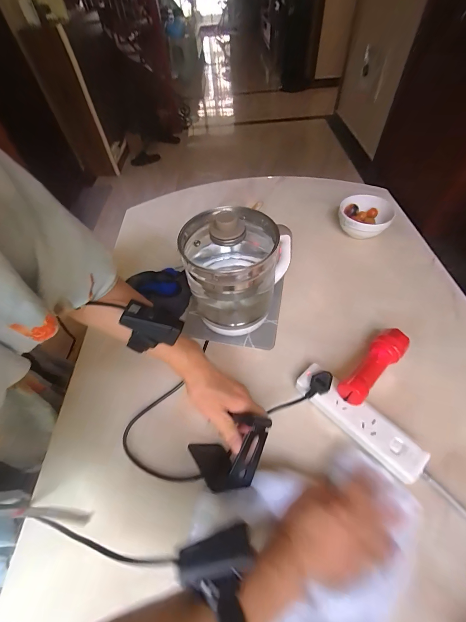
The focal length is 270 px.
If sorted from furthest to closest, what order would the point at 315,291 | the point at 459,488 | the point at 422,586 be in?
the point at 315,291 > the point at 459,488 > the point at 422,586

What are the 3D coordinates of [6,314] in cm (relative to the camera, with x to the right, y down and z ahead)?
(-20.1, 0.3, 23.9)

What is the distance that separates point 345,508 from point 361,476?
49 mm

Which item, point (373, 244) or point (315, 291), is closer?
point (315, 291)

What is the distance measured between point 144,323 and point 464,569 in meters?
0.495

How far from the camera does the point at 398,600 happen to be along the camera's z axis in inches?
12.34

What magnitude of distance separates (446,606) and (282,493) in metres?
0.221

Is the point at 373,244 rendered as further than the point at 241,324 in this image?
Yes

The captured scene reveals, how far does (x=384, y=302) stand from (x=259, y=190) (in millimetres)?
543

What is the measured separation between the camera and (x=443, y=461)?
0.401 m

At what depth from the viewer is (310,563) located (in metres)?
0.292

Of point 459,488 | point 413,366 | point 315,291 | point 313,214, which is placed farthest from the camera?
point 313,214

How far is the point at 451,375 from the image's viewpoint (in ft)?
1.539

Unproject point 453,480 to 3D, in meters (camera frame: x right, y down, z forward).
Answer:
(0.317, 0.243, 0.386)

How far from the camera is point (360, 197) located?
709 mm

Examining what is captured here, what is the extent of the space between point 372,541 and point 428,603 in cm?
8.7

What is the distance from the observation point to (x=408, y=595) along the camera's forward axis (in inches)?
12.58

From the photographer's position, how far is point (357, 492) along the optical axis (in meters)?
0.345

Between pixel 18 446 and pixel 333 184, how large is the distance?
0.997 meters

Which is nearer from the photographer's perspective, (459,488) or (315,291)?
(459,488)

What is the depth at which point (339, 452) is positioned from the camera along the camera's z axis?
1.299 feet

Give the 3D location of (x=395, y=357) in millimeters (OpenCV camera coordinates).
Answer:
(275, 78, 455)

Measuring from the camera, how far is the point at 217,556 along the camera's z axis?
246mm
